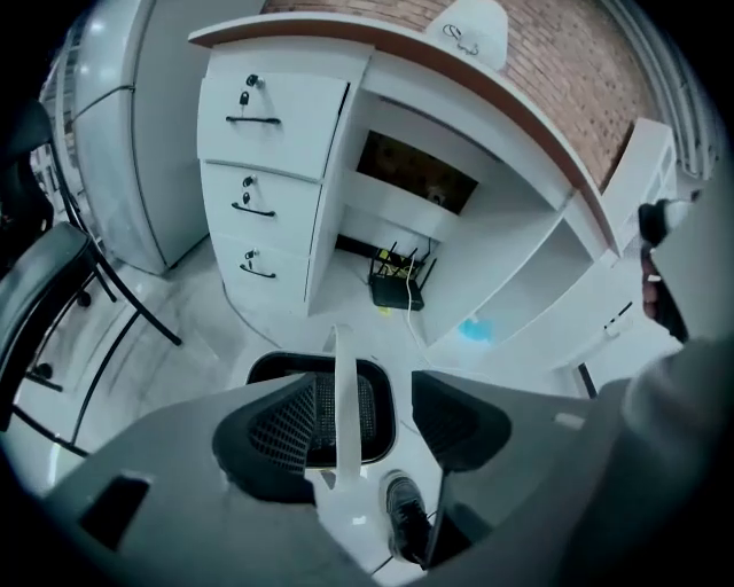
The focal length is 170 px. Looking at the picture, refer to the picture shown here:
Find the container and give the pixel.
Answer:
(369, 404)

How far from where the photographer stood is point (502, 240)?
451 millimetres

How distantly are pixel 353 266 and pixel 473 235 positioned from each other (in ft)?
1.890

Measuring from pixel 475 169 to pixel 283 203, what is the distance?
725 millimetres

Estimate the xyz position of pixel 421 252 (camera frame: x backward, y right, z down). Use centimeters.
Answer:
(-95.0, 31.3, -20.2)

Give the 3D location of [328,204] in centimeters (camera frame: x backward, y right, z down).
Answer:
(-36.4, -8.5, -18.9)

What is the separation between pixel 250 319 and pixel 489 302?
1024 mm

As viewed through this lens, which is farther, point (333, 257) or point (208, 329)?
point (333, 257)

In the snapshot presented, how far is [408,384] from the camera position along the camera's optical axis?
1.869 feet

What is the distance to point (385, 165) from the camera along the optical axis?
2.282ft

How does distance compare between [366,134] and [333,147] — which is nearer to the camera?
[333,147]

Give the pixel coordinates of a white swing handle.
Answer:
(344, 396)

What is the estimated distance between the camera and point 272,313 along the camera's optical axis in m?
0.577

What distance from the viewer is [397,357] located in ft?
2.070

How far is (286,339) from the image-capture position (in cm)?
53.5

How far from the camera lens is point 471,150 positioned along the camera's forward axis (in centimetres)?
50.4

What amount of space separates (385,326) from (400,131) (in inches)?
30.15

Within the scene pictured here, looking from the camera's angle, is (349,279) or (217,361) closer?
(217,361)

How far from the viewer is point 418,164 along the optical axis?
0.681 metres
